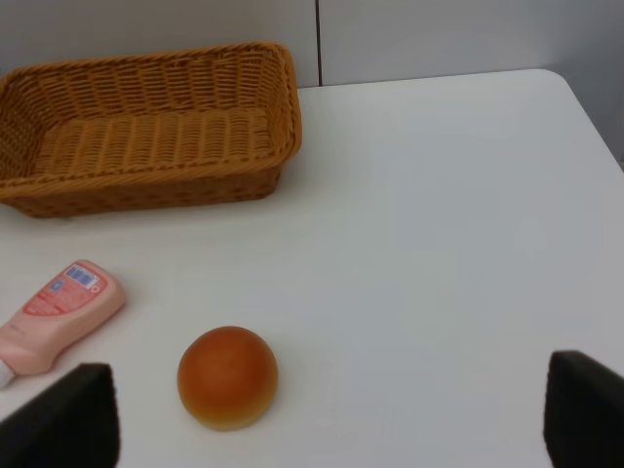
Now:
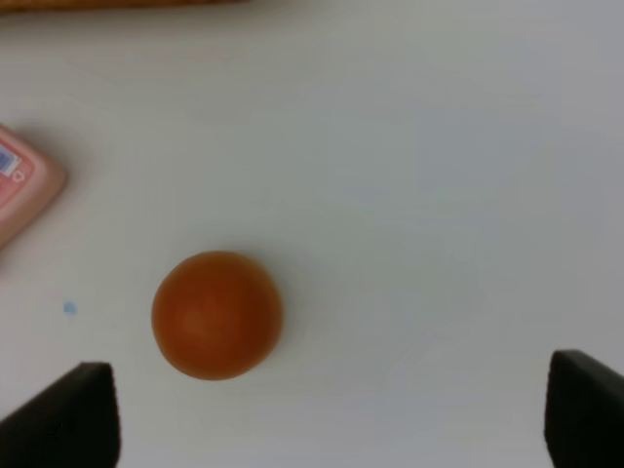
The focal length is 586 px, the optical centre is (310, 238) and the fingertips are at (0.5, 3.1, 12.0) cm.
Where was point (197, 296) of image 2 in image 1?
[214, 346]
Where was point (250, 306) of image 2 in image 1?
[252, 354]
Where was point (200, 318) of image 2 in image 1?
[216, 360]
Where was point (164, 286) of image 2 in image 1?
[189, 349]
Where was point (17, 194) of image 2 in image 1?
[92, 300]
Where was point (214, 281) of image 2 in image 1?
[226, 337]
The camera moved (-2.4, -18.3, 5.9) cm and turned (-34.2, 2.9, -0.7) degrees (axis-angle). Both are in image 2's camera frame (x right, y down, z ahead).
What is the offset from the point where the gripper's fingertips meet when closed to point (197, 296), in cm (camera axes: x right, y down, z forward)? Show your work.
In image 1: (214, 346)
Lens distortion: small
Without the rotation = (214, 346) rotated by (34.2, -2.9, 0.7) degrees = (175, -22)
Parallax in y = -22 - 296 = -318 px
Pixels from centre = -22 - 238 = -260 px
Depth = (focal length * move down - pixels from centre * move ahead) / parallax = (586 * (-18.3) - (-260) * 5.9) / (-318) = (-10723.8 - (-1534)) / (-318) = -9189.8 / (-318) = 28.9 cm
Right of the camera = (x - centre x) * depth / focal length = (197 - 310) * 28.9 / 586 = -5.6 cm
Down from the camera = (y - centre y) * depth / focal length = (296 - 238) * 28.9 / 586 = 2.9 cm
From the fingertips = (right, down, depth) - fingertips = (-5.6, 2.9, 28.9) - (0.5, 3.1, 12.0) = (-6.1, -0.2, 16.9) cm
If I closed now, would that point be between the fingertips? no
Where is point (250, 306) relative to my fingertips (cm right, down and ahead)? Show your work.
In image 1: (252, 354)
Lens distortion: small
Without the rotation = (252, 354) rotated by (34.2, -2.9, 0.7) degrees = (217, -12)
Parallax in y = -12 - 306 = -318 px
Pixels from centre = -12 - 238 = -250 px
Depth = (focal length * move down - pixels from centre * move ahead) / parallax = (586 * (-18.3) - (-250) * 5.9) / (-318) = (-10723.8 - (-1475)) / (-318) = -9248.8 / (-318) = 29.1 cm
Right of the camera = (x - centre x) * depth / focal length = (250 - 310) * 29.1 / 586 = -3.0 cm
Down from the camera = (y - centre y) * depth / focal length = (306 - 238) * 29.1 / 586 = 3.4 cm
From the fingertips = (right, down, depth) - fingertips = (-3.0, 3.4, 29.1) - (0.5, 3.1, 12.0) = (-3.5, 0.3, 17.1) cm
If I closed now, would that point be between the fingertips? no
